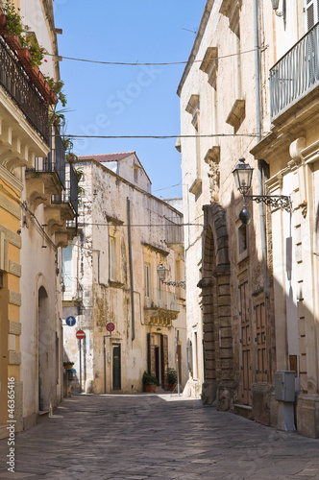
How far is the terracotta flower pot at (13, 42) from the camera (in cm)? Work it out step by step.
Opposite edges: (13, 34), (13, 50)
True size ≈ 20.5 cm
Apparent size = 50 - 34 = 16 px
Focal length ≈ 790 px
Depth = focal length × true size / apparent size = 790 × 20.5 / 16 = 1012.2 cm
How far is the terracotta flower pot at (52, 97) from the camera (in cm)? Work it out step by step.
Opposite edges: (52, 89), (52, 104)
True size ≈ 24.3 cm
Apparent size = 104 - 89 = 15 px
Depth = focal length × true size / apparent size = 790 × 24.3 / 15 = 1279.8 cm
